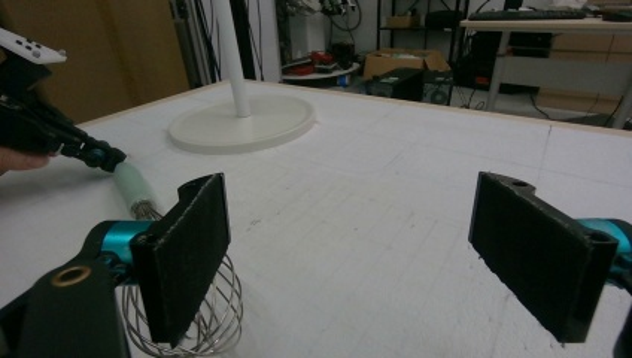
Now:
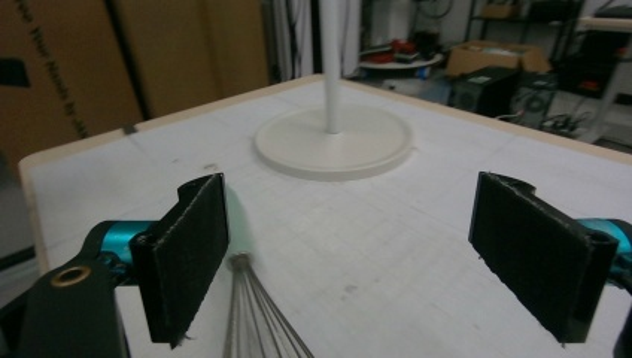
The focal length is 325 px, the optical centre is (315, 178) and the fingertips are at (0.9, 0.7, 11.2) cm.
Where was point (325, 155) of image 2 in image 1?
[237, 133]
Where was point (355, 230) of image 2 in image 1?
[261, 183]
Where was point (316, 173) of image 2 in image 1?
[228, 147]
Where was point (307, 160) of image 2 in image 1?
[219, 139]
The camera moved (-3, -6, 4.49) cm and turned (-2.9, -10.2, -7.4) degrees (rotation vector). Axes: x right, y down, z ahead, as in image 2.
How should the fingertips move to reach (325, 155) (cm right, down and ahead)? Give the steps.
Same point in image 1: (237, 133)
Lens distortion: small
Corrected for the turn = (237, 133) rotated by (2.9, 10.2, 7.4) degrees = (303, 112)
Parallax in y = 112 − 155 = -43 px
Pixels from centre = 112 − 178 = -66 px
Depth = (focal length × move down − pixels from centre × move ahead) ÷ parallax = (325 × (-6) − (-66) × 4.49) ÷ (-43) = (-1950 − (-296.34)) ÷ (-43) = -1653.66 ÷ (-43) = 38.5 cm
Right of the camera = (x − centre x) × depth ÷ focal length = (325 − 315) × 38.5 ÷ 325 = 1.2 cm
Down from the camera = (y − centre y) × depth ÷ focal length = (155 − 178) × 38.5 ÷ 325 = -2.7 cm
From the fingertips = (right, down, depth) − fingertips = (1.2, -2.7, 38.5) − (0.9, 0.7, 11.2) = (0.3, -3.4, 27.3) cm
Between the fingers? no
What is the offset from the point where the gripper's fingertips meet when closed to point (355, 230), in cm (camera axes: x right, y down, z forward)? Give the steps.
Same point in image 1: (261, 183)
Lens distortion: small
Corrected for the turn = (261, 183) rotated by (2.9, 10.2, 7.4) degrees = (320, 163)
Parallax in y = 163 − 230 = -67 px
Pixels from centre = 163 − 178 = -15 px
Depth = (focal length × move down − pixels from centre × move ahead) ÷ parallax = (325 × (-6) − (-15) × 4.49) ÷ (-67) = (-1950 − (-67.35)) ÷ (-67) = -1882.65 ÷ (-67) = 28.1 cm
Right of the camera = (x − centre x) × depth ÷ focal length = (355 − 315) × 28.1 ÷ 325 = 3.5 cm
Down from the camera = (y − centre y) × depth ÷ focal length = (230 − 178) × 28.1 ÷ 325 = 4.5 cm
From the fingertips = (right, down, depth) − fingertips = (3.5, 4.5, 28.1) − (0.9, 0.7, 11.2) = (2.6, 3.8, 16.9) cm
Between the fingers? no
